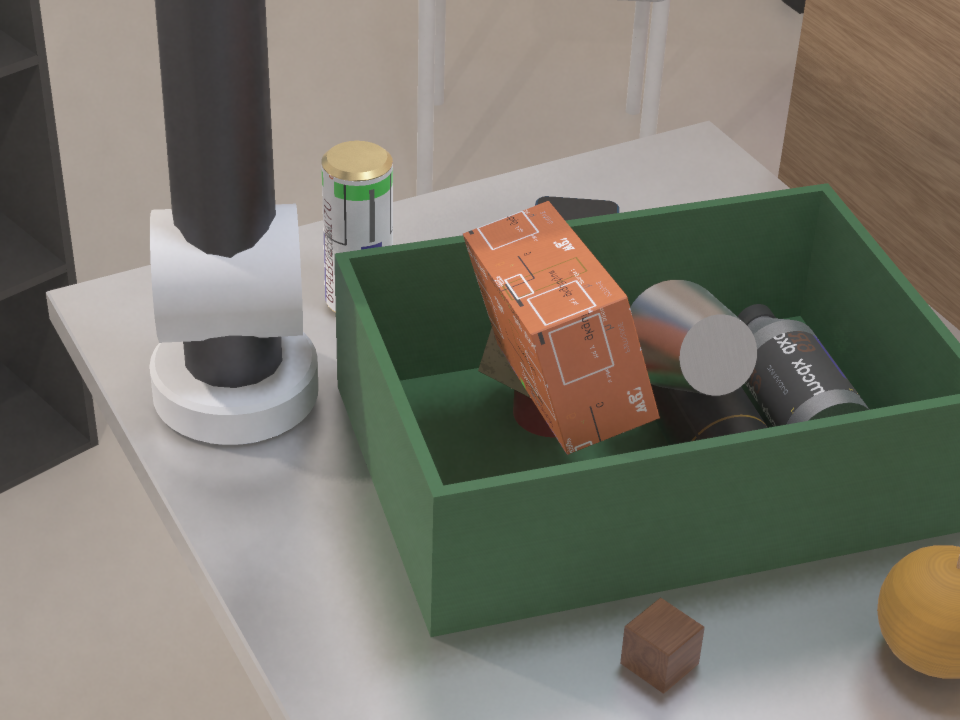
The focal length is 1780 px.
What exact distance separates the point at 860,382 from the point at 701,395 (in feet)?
0.534

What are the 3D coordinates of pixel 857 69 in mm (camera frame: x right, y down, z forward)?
(337, -260, 1589)

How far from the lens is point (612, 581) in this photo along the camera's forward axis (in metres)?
1.143

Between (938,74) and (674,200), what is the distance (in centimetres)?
24.3

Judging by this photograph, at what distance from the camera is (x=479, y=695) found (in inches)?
42.86

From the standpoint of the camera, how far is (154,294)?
119.2 cm

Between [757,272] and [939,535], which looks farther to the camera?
[757,272]

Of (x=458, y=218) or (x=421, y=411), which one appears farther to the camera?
(x=458, y=218)

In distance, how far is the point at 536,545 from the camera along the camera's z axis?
1102 millimetres

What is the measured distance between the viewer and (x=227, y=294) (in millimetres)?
1199

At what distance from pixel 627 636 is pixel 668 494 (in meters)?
0.091

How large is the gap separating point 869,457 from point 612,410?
0.585 ft

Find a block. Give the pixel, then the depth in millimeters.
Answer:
(662, 645), 1078 millimeters

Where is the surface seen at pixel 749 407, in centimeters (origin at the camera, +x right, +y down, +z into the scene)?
(18.4, 3.3, 121.7)

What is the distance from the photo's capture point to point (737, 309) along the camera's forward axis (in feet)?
4.521

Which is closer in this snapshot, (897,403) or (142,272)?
(897,403)

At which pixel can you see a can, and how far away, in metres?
(355, 203), 1.315 metres

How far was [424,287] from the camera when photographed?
1.276m

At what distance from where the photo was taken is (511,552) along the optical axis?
1099mm
